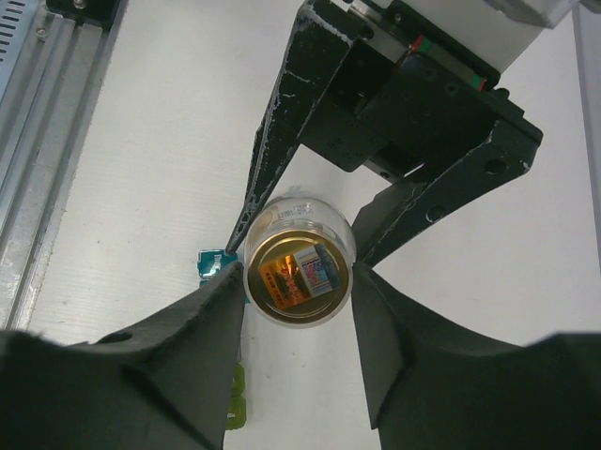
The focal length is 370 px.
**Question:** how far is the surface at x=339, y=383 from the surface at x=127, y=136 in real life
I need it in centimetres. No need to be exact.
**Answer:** about 36 cm

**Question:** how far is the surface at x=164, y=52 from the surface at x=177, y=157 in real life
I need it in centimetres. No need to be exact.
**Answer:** about 14 cm

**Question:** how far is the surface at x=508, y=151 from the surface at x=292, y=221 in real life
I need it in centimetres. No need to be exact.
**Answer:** about 8 cm

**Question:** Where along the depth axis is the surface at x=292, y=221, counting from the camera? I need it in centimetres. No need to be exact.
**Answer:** about 14 cm

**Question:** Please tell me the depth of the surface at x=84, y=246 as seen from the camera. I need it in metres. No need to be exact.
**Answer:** about 0.37 m

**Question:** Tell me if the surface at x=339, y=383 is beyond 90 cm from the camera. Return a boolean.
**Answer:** false

